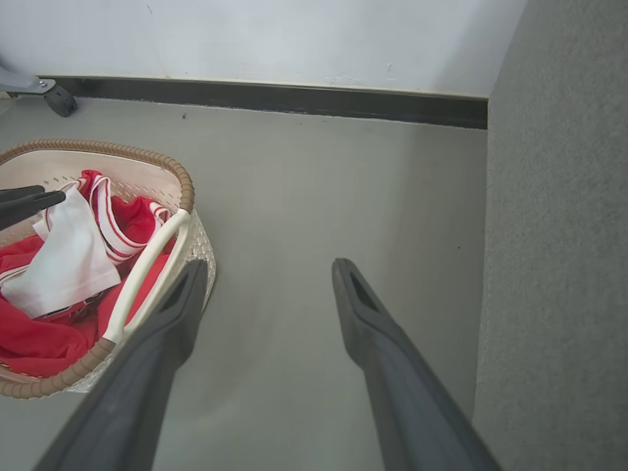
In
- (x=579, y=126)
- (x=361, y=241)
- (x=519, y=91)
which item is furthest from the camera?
(x=361, y=241)

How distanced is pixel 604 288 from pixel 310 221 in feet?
1.073

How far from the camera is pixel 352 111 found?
0.514 metres

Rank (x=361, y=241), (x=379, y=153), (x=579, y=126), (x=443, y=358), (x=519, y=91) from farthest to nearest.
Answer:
1. (x=379, y=153)
2. (x=361, y=241)
3. (x=443, y=358)
4. (x=519, y=91)
5. (x=579, y=126)

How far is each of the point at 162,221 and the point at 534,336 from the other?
1.099 ft

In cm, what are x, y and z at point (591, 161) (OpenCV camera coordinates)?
(11.3, -3.0, 14.1)

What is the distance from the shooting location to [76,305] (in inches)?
11.92

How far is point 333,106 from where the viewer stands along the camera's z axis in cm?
51.6

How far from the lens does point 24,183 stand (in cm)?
35.7

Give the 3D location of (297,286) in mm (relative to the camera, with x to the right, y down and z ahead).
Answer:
(-19, 61, 371)

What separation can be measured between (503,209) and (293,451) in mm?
268

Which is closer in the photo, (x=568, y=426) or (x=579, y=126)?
(x=568, y=426)

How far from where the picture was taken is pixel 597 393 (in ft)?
0.324

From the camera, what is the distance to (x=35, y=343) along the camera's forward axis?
26.5cm

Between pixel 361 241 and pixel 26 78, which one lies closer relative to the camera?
pixel 361 241

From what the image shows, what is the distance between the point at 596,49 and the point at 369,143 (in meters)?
0.335

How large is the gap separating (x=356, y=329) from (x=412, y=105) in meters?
0.463

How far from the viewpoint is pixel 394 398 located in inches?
2.58

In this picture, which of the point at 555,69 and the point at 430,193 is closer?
the point at 555,69

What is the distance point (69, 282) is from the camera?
300mm

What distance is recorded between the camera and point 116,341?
0.204 m

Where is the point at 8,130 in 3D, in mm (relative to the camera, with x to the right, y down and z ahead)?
(-671, -236, 638)

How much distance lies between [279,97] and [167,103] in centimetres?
24.1
